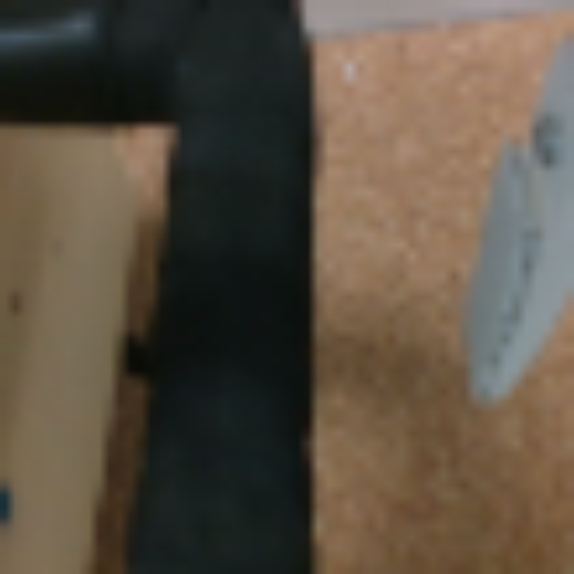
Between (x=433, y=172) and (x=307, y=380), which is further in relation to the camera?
(x=433, y=172)

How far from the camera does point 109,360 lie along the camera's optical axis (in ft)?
1.172

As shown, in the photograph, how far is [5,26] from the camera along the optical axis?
0.777 ft

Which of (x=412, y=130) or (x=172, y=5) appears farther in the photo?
(x=412, y=130)

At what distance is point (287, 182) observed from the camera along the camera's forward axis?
198 millimetres

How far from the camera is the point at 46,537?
287mm

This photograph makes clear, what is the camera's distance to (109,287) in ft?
1.182

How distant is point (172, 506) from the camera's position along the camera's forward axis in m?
0.161

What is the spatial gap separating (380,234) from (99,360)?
11.2 centimetres

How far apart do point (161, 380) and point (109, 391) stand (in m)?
0.184

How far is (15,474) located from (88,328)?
0.251ft

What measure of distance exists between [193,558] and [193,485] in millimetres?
12

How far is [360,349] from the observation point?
36.5cm

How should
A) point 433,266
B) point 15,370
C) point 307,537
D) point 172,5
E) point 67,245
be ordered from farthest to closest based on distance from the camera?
point 433,266, point 67,245, point 15,370, point 172,5, point 307,537

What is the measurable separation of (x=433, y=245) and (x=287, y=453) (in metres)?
0.227

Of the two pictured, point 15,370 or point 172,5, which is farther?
point 15,370

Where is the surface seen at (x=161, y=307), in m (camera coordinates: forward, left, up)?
(0.185, 0.021, -0.004)

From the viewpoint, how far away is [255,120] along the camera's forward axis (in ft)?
0.674

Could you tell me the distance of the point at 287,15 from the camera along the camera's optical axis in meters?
0.224

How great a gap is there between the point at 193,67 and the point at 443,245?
0.608 feet

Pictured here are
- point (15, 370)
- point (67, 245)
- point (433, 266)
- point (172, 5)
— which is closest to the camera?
point (172, 5)

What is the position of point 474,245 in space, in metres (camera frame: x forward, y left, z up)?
(0.383, -0.065, 0.014)

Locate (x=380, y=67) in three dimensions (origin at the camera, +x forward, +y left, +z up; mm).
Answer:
(439, -37, 86)
